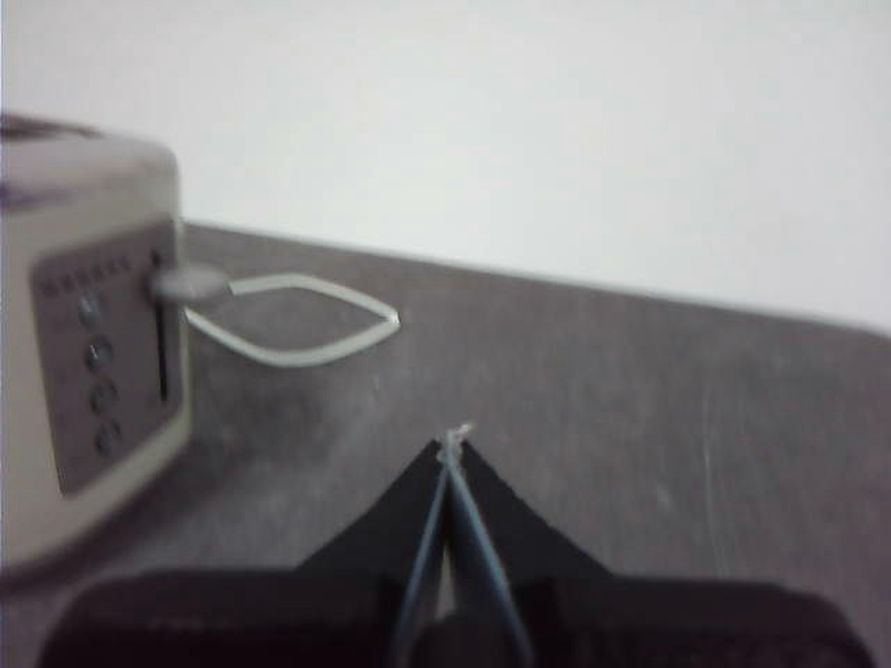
fingertips → the toaster: 207 millimetres
the button at (100, 354) sideways correction: Left by 149 millimetres
the button at (100, 354) depth: 263 millimetres
